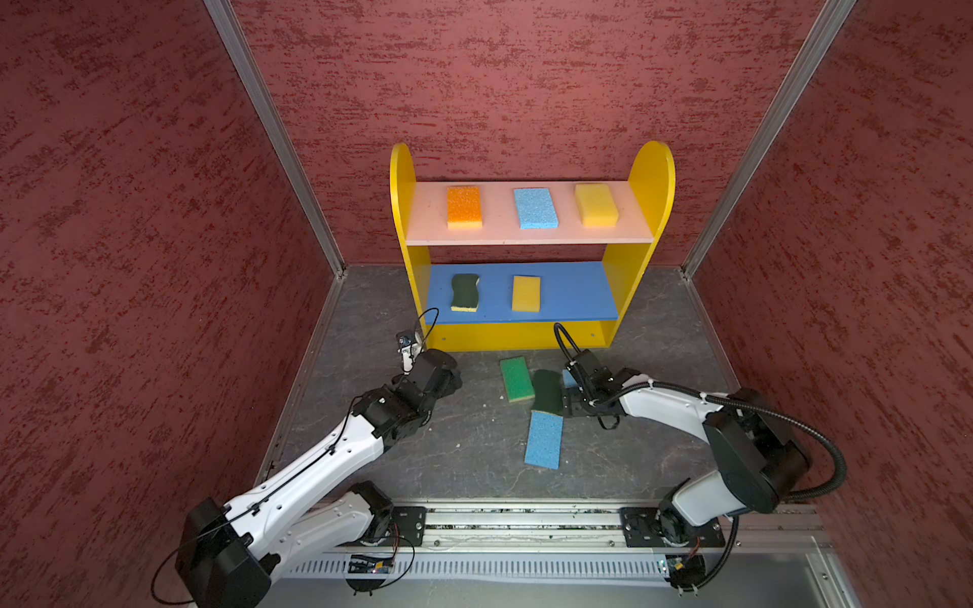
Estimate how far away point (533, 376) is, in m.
0.972
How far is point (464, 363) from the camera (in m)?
1.014
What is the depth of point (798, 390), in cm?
81.7
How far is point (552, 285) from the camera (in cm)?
98.1
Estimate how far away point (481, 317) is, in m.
0.932
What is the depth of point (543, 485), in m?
0.820
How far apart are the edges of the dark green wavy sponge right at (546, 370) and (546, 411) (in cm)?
11.2
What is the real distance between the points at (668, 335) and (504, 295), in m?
0.509
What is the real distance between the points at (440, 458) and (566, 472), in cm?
29.1
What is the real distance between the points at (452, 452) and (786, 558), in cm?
74.7
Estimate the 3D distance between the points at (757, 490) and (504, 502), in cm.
51.8
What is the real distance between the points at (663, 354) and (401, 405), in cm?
77.1
